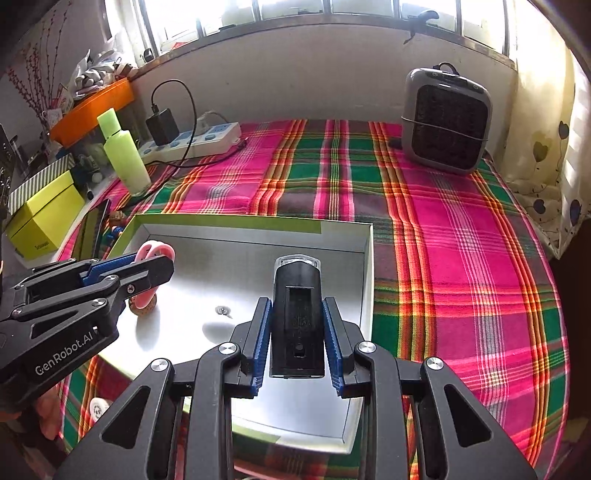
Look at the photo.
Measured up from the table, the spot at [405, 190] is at 0mm.
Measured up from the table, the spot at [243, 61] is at 132mm.
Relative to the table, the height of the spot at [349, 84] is 58mm.
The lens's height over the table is 154mm.
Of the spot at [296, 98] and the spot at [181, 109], the spot at [296, 98] is lower.
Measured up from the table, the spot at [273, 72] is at 92mm.
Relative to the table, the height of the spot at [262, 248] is 0mm.
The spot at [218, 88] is 78mm above the table.
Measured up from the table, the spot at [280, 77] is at 79mm.
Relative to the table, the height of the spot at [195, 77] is 125mm.
